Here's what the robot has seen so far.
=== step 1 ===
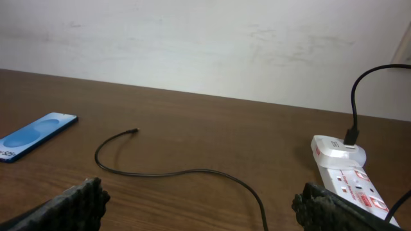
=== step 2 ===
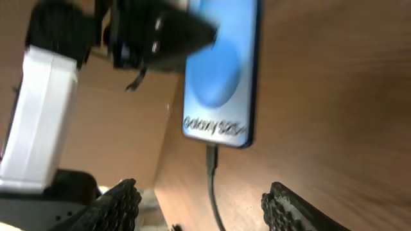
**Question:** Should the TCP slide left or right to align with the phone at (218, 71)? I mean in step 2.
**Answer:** right

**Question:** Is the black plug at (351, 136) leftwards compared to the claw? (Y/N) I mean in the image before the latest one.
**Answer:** N

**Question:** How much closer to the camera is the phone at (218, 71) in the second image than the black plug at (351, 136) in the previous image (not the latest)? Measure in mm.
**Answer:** 170 millimetres

